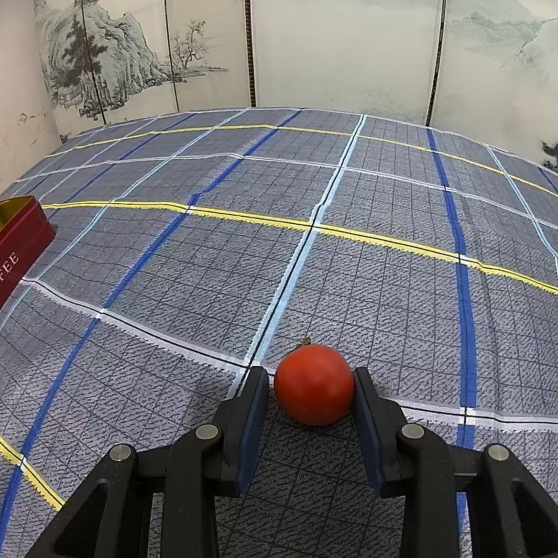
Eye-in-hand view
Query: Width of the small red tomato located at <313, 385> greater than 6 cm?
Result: Nope
